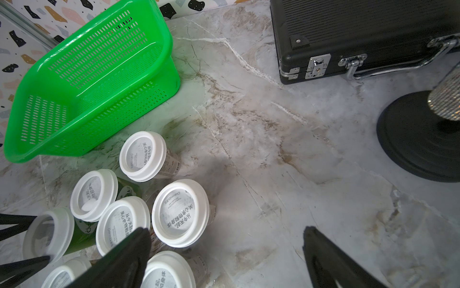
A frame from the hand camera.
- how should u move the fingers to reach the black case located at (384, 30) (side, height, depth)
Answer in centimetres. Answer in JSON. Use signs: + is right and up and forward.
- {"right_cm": 20.1, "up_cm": 11.6, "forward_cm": 18.5}
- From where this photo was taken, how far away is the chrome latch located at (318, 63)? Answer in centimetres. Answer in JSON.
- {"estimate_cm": 23.6}
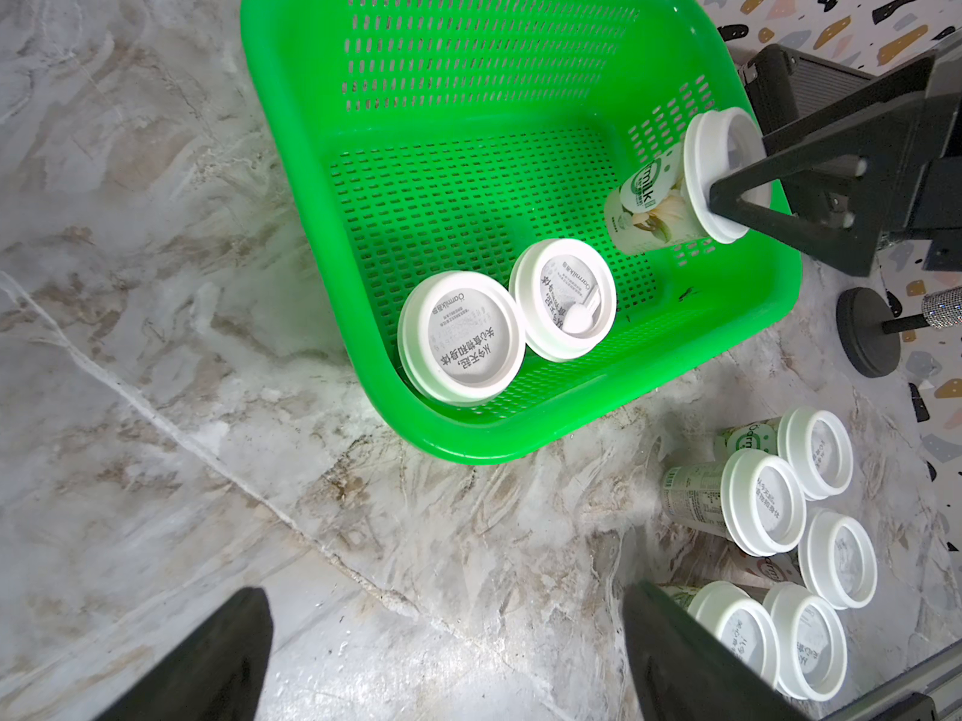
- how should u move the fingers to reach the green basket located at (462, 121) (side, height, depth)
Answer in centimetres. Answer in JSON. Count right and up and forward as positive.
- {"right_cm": 1.4, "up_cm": 11.2, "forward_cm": 31.7}
